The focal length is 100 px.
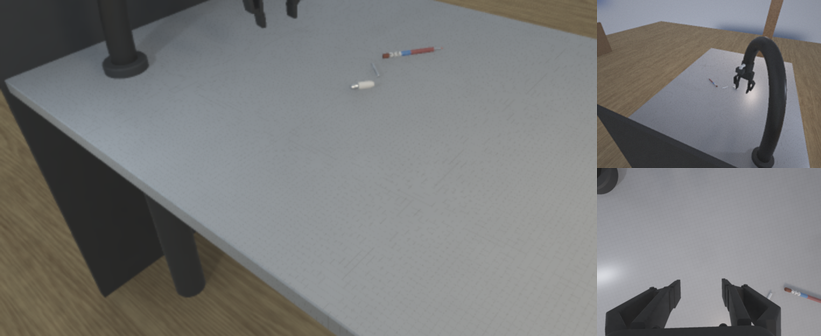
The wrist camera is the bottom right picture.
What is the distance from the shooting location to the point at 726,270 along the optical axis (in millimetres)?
256

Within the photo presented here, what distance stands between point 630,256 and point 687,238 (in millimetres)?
147

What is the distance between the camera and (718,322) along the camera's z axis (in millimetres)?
265

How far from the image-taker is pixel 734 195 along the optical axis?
244 millimetres

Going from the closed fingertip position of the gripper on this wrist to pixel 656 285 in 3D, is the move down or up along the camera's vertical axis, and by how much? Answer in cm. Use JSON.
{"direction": "down", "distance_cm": 3.3}

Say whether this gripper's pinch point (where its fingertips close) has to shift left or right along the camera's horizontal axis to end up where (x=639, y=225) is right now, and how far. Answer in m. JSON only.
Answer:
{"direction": "left", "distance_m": 0.158}

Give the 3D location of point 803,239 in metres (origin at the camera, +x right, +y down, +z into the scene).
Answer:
(0.238, -0.033, 0.256)

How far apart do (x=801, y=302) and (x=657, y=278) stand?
0.377 metres

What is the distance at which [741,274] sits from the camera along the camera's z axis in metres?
0.258

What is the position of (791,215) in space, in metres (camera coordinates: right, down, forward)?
(0.205, -0.090, 0.251)

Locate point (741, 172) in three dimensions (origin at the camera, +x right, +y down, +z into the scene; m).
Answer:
(0.078, -0.190, 0.241)

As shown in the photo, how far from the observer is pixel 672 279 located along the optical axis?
0.254 m

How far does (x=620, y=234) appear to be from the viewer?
0.799 ft

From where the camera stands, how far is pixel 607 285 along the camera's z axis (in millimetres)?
251

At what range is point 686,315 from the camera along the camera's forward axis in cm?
26.2

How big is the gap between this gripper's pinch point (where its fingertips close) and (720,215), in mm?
179

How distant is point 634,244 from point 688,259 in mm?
136

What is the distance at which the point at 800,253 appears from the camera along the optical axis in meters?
0.259

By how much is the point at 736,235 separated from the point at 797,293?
211 millimetres

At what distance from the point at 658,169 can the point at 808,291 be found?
1.579ft

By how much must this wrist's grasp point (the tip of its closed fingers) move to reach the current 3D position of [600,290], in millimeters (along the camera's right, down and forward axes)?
(-259, 46, 110)

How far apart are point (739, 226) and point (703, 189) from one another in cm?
12.4
